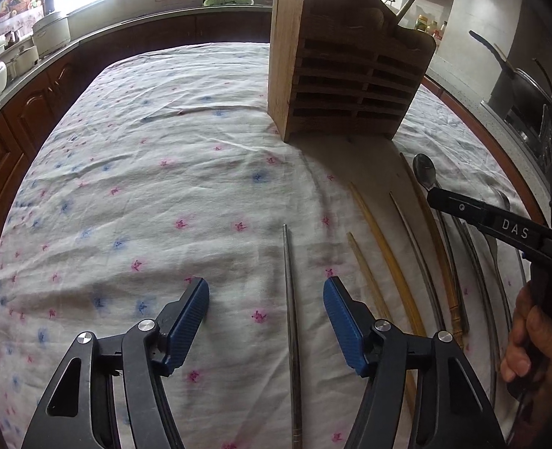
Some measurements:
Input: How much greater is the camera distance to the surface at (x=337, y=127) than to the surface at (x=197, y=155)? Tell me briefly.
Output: Something like 2.9 cm.
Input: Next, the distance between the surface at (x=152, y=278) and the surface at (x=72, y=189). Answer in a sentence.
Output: My estimate is 12.6 cm.
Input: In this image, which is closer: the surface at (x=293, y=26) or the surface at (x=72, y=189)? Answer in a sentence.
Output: The surface at (x=293, y=26) is the nearer one.
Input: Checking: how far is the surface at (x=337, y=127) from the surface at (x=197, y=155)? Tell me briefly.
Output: Around 13.3 cm.
